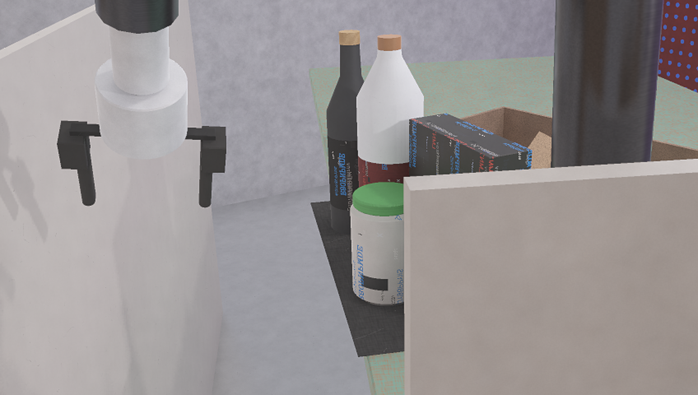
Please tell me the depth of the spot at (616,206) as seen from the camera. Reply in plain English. It's 37.3 cm away.
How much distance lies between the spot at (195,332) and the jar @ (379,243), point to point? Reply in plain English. Best guess: 118.7 cm.
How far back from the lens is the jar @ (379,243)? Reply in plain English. The jar @ (379,243) sits about 85.8 cm away.
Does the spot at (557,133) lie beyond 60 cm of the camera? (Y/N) N
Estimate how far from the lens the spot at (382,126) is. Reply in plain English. About 90.7 cm from the camera.
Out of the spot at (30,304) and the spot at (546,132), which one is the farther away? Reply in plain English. The spot at (546,132) is further away.
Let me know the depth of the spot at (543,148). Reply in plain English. I'd estimate 105.4 cm.
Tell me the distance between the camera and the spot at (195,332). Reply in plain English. That's 191.4 cm.
